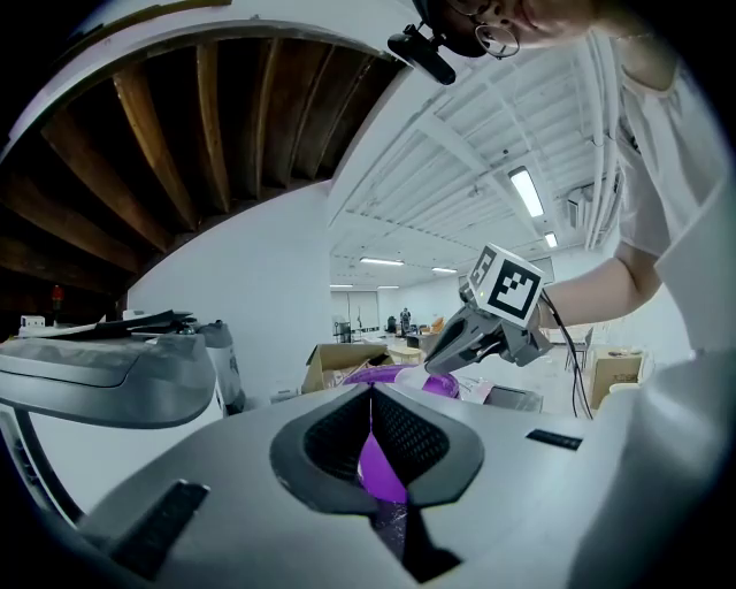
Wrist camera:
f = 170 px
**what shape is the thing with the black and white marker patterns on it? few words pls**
a cube

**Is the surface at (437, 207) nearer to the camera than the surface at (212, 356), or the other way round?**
surface at (212, 356)

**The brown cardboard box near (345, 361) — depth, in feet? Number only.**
3.6

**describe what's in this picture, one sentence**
A fisheye view from a gripper in a white-walled indoor space, with a person in a white top holding a second gripper with a marker cube, purple material near the fingers, cardboard boxes behind and a curved wooden staircase overhead.

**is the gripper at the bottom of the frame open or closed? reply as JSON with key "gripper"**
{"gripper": "open"}

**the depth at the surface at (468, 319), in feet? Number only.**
0.7

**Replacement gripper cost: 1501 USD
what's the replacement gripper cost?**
1501 USD

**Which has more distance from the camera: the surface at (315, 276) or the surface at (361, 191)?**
surface at (361, 191)

